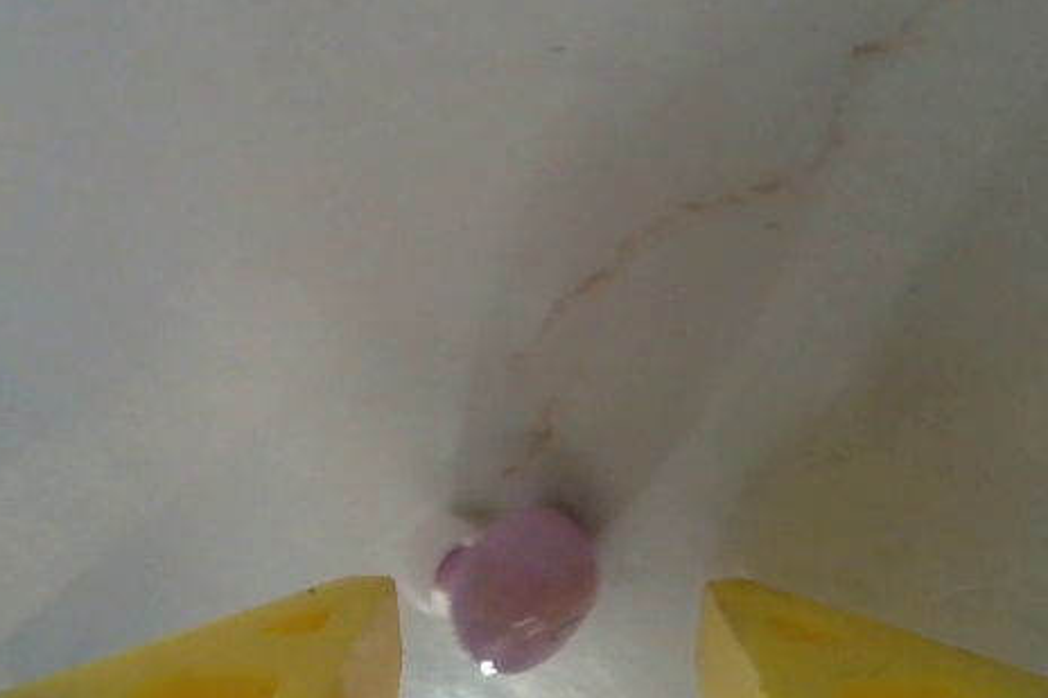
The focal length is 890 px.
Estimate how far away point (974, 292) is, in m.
0.07
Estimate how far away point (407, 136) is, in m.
0.09
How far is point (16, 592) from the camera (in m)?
0.20
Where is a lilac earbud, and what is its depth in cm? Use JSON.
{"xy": [520, 586], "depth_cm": 9.4}
